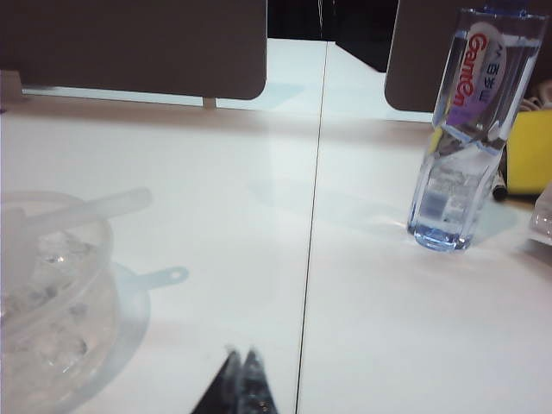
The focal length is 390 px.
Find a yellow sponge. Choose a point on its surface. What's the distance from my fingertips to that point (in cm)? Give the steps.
Where the fingertips would meet: pixel (244, 358), depth ≈ 9.6 cm
Yellow sponge: pixel (530, 141), depth ≈ 46.0 cm
Forward = object depth - fingertip depth = 46.0 - 9.6 = 36.4 cm
Right of the fingertips ≈ 30.0 cm
Down from the fingertips ≈ -11.2 cm
Straight-line distance = √(forward² + right² + down²) = √(36.4² + 30.0² + (-11.2)²) = 48.5 cm
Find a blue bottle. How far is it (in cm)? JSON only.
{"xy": [497, 39], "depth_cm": 27.8}
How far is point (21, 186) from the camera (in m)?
0.448
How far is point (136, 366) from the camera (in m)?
0.261
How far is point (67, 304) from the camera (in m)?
0.214
